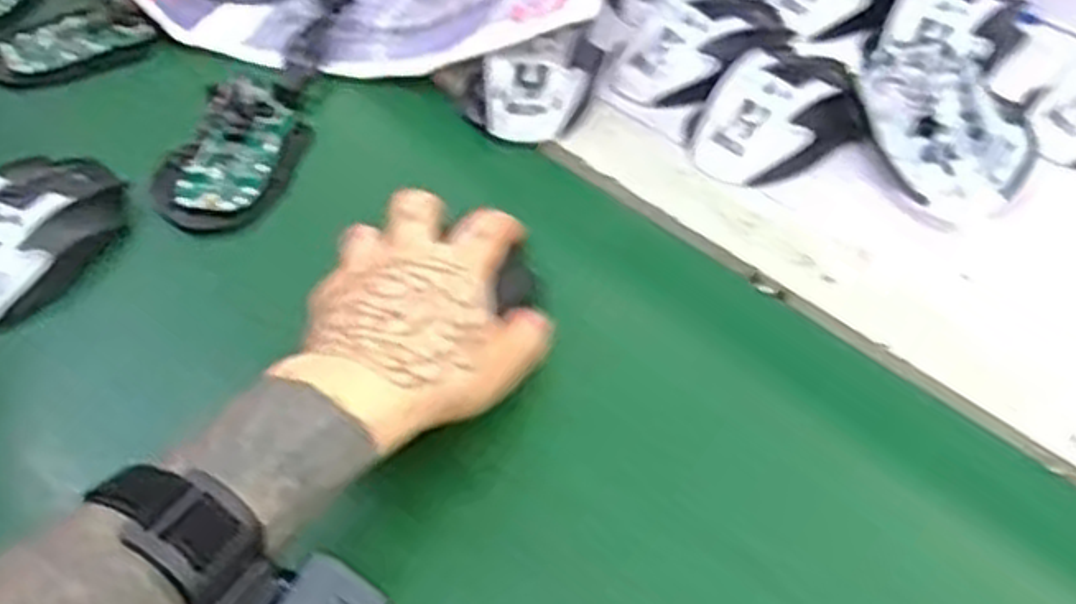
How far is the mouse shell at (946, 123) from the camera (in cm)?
60.0
